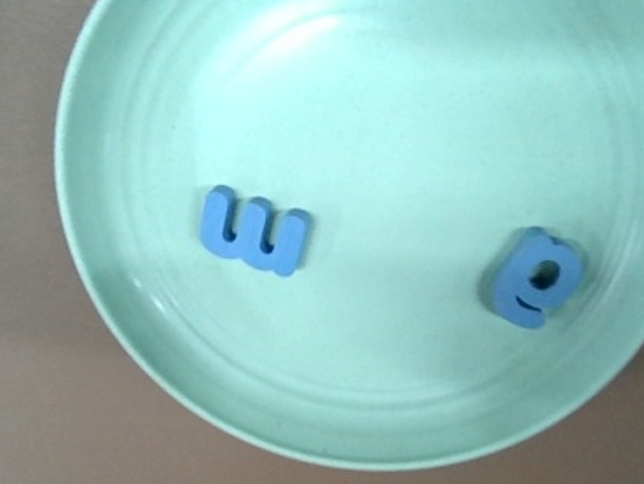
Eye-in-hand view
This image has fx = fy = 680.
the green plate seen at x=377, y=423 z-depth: 25.7 cm
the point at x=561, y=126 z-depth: 21.3 cm
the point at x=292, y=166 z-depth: 23.3 cm
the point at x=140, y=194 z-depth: 23.8 cm
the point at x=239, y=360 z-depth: 26.0 cm
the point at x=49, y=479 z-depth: 31.6 cm
